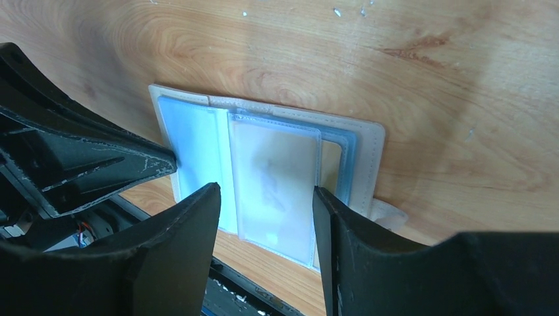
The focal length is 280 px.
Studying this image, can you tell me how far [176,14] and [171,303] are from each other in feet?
0.504

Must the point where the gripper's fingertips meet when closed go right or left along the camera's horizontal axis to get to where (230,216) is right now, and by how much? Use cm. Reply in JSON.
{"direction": "left", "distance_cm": 2.7}

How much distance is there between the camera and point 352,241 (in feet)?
0.245

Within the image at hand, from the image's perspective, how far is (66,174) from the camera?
7.07 inches

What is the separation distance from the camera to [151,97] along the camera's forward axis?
0.667 ft

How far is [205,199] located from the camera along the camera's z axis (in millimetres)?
120

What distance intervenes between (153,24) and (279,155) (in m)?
0.116

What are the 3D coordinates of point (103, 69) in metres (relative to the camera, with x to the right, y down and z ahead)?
(-0.139, -0.070, 0.225)

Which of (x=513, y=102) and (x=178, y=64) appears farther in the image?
(x=178, y=64)

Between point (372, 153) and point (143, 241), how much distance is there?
10.4 centimetres

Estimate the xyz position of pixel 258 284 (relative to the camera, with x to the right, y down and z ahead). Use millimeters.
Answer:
(-15, 108, 237)

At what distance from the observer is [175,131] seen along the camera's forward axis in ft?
0.659

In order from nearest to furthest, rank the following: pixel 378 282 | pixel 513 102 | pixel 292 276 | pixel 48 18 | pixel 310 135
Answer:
pixel 378 282
pixel 513 102
pixel 310 135
pixel 292 276
pixel 48 18

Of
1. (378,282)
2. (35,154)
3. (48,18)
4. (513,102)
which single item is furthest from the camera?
(48,18)

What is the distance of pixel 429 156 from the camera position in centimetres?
12.4

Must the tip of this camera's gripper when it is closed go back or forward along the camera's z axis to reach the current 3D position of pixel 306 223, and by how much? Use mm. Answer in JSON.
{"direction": "forward", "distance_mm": 21}

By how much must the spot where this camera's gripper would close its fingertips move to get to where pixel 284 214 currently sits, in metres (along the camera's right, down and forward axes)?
(0.011, 0.018, 0.027)

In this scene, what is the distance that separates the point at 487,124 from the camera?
0.356ft

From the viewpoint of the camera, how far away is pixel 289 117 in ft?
0.488

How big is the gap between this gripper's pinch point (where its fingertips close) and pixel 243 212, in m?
0.052

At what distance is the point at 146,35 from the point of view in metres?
0.185

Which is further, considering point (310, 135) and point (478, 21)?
point (310, 135)

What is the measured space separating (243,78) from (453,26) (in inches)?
3.96

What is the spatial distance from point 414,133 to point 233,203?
123 millimetres

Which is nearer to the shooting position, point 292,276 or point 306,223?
point 306,223

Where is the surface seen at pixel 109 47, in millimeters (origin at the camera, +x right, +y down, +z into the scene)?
(-126, -82, 210)

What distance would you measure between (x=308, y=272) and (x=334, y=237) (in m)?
0.121
